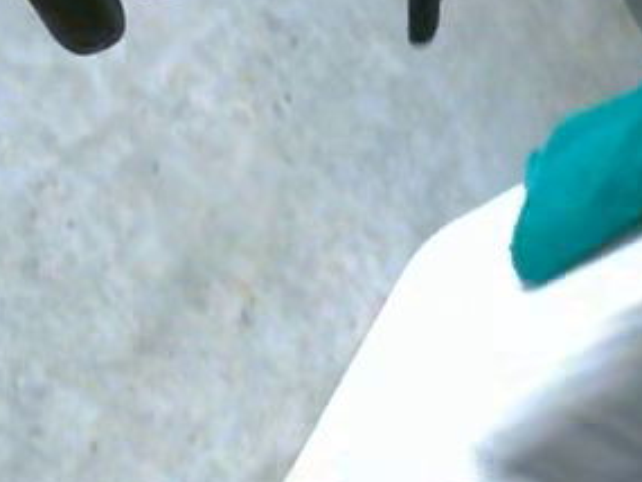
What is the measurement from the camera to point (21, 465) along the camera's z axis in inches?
23.83

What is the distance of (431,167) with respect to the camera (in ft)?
3.314

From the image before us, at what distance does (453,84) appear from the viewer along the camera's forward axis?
110.0 centimetres

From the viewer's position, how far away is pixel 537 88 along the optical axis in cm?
123.7

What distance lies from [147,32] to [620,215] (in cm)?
46.1

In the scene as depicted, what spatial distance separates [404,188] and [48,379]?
0.456m

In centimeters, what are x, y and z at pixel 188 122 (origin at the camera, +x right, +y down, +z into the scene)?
(-11.6, -10.5, 80.5)

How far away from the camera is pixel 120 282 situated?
70.2 cm

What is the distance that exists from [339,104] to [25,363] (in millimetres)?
446

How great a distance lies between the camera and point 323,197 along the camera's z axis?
0.878m

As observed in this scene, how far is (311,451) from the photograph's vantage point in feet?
2.393

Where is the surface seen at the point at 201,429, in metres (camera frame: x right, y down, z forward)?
(-0.091, 0.146, 0.698)

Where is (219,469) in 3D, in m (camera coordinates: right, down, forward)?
(-0.077, 0.177, 0.695)

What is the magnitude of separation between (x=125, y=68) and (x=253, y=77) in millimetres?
139

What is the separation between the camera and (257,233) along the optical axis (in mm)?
808

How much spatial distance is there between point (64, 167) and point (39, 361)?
0.515 feet

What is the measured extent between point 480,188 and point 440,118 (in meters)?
0.097

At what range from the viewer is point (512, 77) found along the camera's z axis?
1.204 metres
